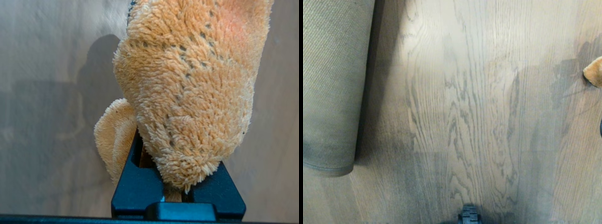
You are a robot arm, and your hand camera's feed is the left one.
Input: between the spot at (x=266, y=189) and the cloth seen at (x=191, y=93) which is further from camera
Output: spot at (x=266, y=189)
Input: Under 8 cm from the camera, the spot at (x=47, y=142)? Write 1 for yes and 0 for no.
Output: 0
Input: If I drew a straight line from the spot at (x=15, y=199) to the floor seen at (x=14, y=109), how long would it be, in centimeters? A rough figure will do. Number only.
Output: 9
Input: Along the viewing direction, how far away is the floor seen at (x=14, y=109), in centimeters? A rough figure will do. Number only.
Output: 18
